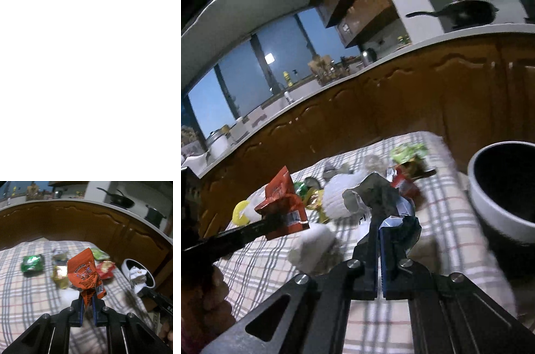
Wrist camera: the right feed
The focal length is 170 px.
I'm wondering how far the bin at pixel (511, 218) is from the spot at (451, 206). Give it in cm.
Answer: 8.5
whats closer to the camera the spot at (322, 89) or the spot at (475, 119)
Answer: spot at (475, 119)
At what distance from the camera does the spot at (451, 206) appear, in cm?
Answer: 18.7
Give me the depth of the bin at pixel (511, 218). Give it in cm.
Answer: 10.7
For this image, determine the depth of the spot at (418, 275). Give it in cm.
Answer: 6.4
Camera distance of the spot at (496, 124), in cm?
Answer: 46.4
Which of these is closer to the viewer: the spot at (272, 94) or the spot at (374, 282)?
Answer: spot at (374, 282)
